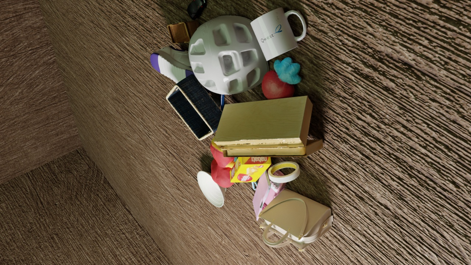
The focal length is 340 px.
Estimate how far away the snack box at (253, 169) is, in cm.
109.8
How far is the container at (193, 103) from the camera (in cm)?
108.7
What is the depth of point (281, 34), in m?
0.76
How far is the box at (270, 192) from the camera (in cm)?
115.9
